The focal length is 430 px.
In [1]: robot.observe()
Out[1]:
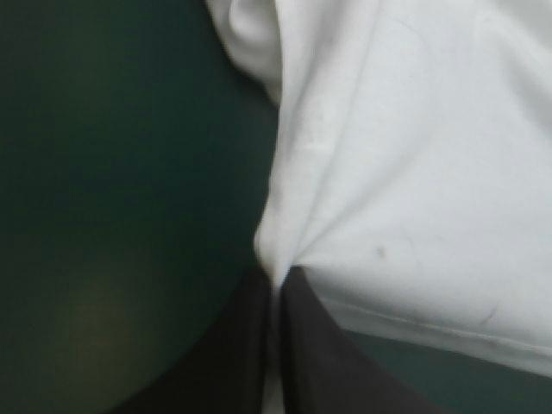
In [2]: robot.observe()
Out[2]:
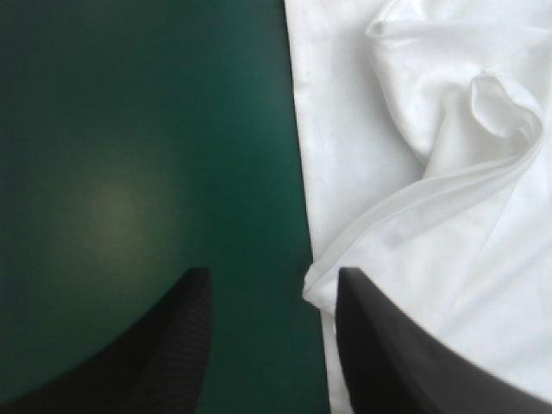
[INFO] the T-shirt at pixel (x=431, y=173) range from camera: 226 mm
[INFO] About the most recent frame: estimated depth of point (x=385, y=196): 240 mm
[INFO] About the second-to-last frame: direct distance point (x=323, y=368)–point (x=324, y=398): 9 mm
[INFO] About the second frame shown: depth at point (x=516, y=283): 244 mm
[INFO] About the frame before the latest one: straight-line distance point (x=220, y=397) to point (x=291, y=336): 26 mm
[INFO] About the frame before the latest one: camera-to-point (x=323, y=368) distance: 71 mm
